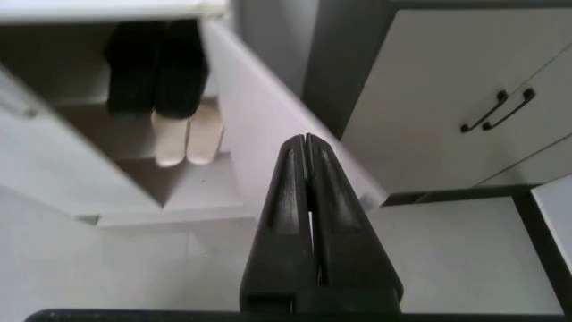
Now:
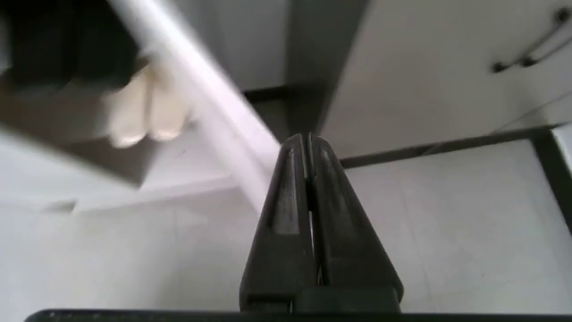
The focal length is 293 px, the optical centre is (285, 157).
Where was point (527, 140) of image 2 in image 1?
[510, 198]
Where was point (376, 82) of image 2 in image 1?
[370, 132]
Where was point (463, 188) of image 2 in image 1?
[452, 236]
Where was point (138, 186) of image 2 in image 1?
[162, 206]
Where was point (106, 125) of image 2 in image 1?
[152, 150]
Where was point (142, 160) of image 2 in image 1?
[168, 184]
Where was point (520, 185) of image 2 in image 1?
[505, 239]
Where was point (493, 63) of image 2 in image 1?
[461, 124]
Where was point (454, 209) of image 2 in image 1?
[443, 256]
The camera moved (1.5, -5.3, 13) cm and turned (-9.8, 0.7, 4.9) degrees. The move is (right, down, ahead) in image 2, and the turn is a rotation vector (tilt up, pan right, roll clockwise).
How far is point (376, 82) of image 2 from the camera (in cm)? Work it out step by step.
Match in image 1: (370, 132)
Lens distortion: small
Corrected for the turn = (370, 132) rotated by (9.8, -0.7, -4.9) degrees = (364, 73)
Disparity in x = 364 - 376 = -12 px
Pixels from centre = 364 - 285 = 79 px
Depth = (focal length * move right - pixels from centre * move ahead) / disparity = (293 * 1.5 - 79 * 13) / (-12) = (439.5 - 1027) / (-12) = -587.5 / (-12) = 49.0 cm
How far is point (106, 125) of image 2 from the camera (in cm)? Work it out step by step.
Match in image 1: (152, 150)
Lens distortion: small
Corrected for the turn = (152, 150) rotated by (9.8, -0.7, -4.9) degrees = (143, 111)
Disparity in x = 143 - 106 = 37 px
Pixels from centre = 143 - 285 = -142 px
Depth = (focal length * move right - pixels from centre * move ahead) / disparity = (293 * 1.5 - (-142) * 13) / 37 = (439.5 - (-1846)) / 37 = 2285.5 / 37 = 61.8 cm
